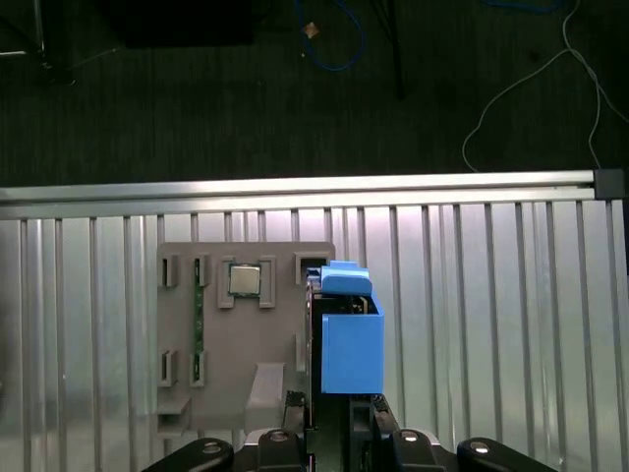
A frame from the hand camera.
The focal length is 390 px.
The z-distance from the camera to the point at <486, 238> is 47.6 centimeters.
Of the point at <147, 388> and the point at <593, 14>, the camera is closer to the point at <147, 388>.
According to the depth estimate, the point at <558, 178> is 48.1 centimeters from the camera.
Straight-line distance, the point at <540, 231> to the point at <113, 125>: 128.7 centimeters.
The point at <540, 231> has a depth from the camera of 47.9 centimeters.
